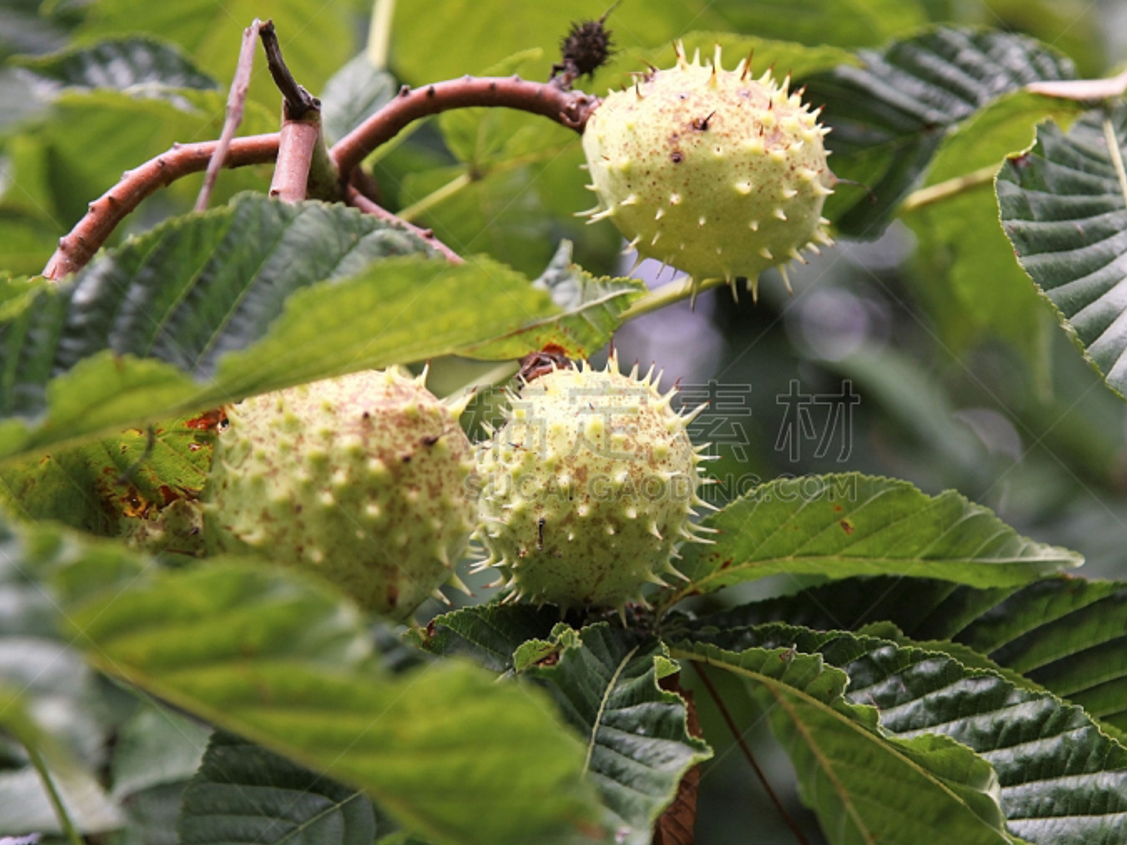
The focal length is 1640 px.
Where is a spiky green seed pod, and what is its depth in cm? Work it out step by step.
Pixel: (348, 486)
Edge pixels: (214, 456), (475, 513)
Span in the image = √((475 − 214)² + (513 − 456)²) = 267 px
Physical span ≈ 5.0 cm
Distance from the camera = focal length × physical span ÷ span in the image = 1640 × 5.0 ÷ 267 = 30.7 cm
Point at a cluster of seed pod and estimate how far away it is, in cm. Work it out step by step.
Pixel: (424, 486)
Edge pixels: (209, 486), (695, 486)
Span in the image = 695 − 209 = 486 px
Physical span ≈ 9.4 cm
Distance from the camera = focal length × physical span ÷ span in the image = 1640 × 9.4 ÷ 486 = 31.7 cm
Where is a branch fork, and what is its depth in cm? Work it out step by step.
Pixel: (309, 146)
Edge pixels: (49, 261), (590, 96)
Span in the image = √((590 − 49)² + (261 − 96)²) = 566 px
Physical span ≈ 11.9 cm
Distance from the camera = focal length × physical span ÷ span in the image = 1640 × 11.9 ÷ 566 = 34.5 cm
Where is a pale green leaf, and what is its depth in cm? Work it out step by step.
Pixel: (862, 536)
Edge pixels: (688, 546), (1079, 556)
Span in the image = √((1079 − 688)² + (556 − 546)²) = 391 px
Physical span ≈ 8.6 cm
Distance from the camera = focal length × physical span ÷ span in the image = 1640 × 8.6 ÷ 391 = 36.1 cm
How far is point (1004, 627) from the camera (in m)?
0.372
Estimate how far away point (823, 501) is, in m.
0.358
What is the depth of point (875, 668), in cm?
34.0
